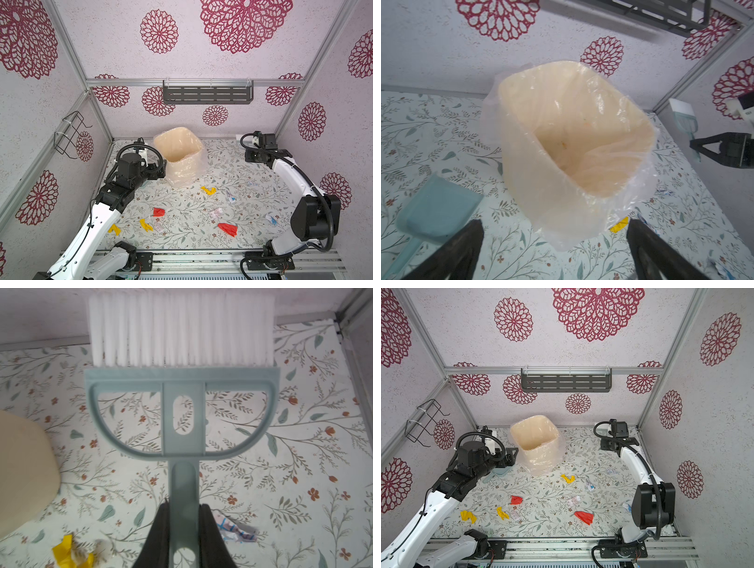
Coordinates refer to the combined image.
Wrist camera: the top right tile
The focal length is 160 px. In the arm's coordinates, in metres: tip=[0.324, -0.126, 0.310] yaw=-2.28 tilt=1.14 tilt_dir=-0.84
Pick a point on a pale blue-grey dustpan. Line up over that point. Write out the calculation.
Pale blue-grey dustpan: pixel (434, 208)
Where the gripper would land: (512, 257)
Offset right in the picture ≈ -0.173 m
Offset up in the picture ≈ 0.077 m
Picture right, in the arm's axes = (cos(yaw), sin(yaw)) = (cos(-2.28), sin(-2.28)) = (-0.651, -0.759)
Picture up, in the arm's axes = (-sin(yaw), cos(yaw)) = (0.759, -0.651)
Move = offset right · picture right + offset up · picture up = -0.173 · (-0.651, -0.759) + 0.077 · (0.759, -0.651) = (0.171, 0.081) m
Goal = tip + move = (0.324, -0.126) + (0.171, 0.081) = (0.495, -0.045) m
Distance to move = √(0.171² + 0.081²) = 0.189 m
Lined up to begin with (within 0.02 m)? 0.189 ≥ 0.02, so no
